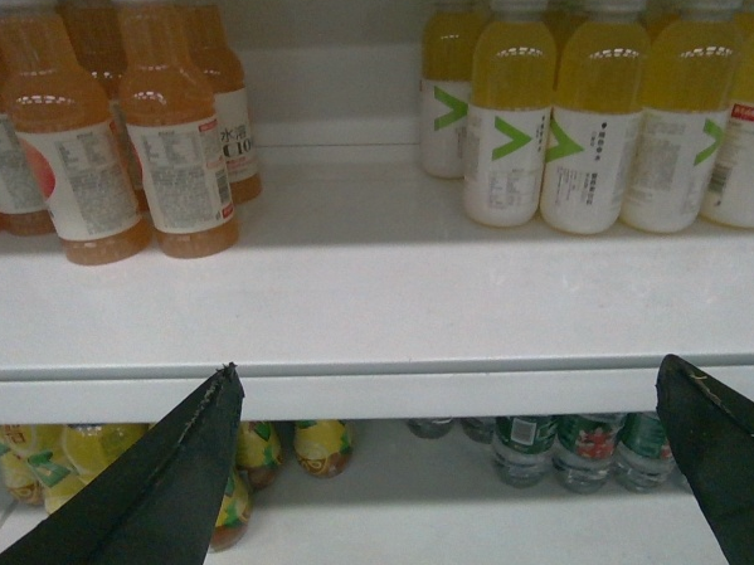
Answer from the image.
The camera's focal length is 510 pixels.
What's the forward offset of the orange drink bottles at pixel (149, 137) from the fingertips along the tool axis?
A) 14.3 centimetres B) 27.3 centimetres
Answer: B) 27.3 centimetres
How far is the orange drink bottles at pixel (149, 137) laterally from where the fingertips are?
A) right 17.8 centimetres B) left 17.8 centimetres
Answer: B) left 17.8 centimetres
Would the gripper still be short of the yellow drink bottles at pixel (590, 112) after advancing 70 centimetres in the direction it points?
A) Yes B) No
Answer: B) No
how much to nudge the hand left or right for the yellow drink bottles at pixel (590, 112)
A) left 13.2 centimetres B) right 13.2 centimetres
Answer: B) right 13.2 centimetres
